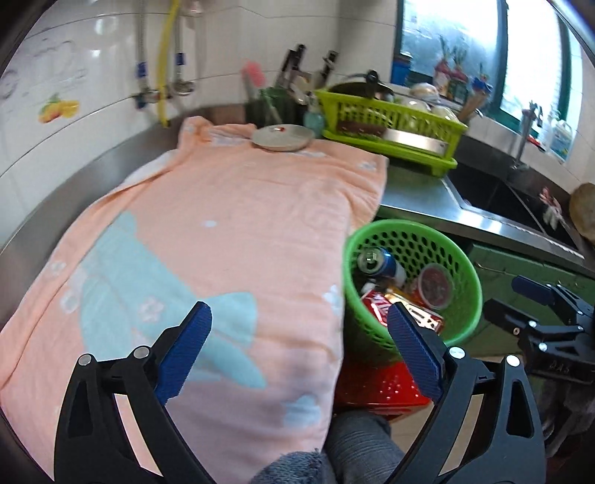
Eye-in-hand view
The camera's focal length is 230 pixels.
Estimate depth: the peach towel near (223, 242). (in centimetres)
Approximately 32 centimetres
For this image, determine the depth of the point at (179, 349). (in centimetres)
Approximately 8 centimetres
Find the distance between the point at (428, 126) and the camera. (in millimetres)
Approximately 469 millimetres
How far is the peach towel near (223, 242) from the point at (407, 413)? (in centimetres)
Approximately 59 centimetres
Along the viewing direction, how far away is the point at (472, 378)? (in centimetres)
Approximately 5 centimetres
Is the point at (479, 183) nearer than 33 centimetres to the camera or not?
No
